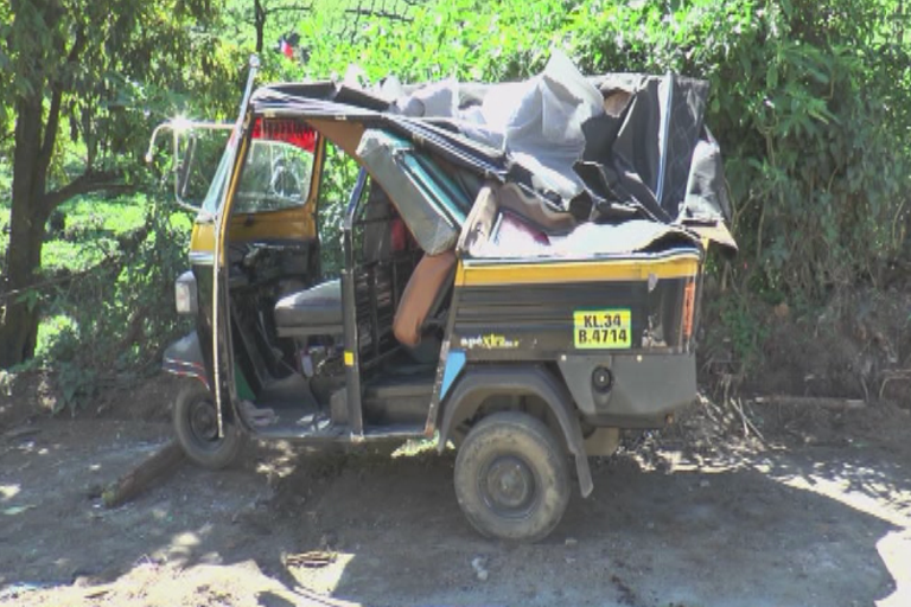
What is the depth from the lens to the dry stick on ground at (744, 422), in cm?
660.9
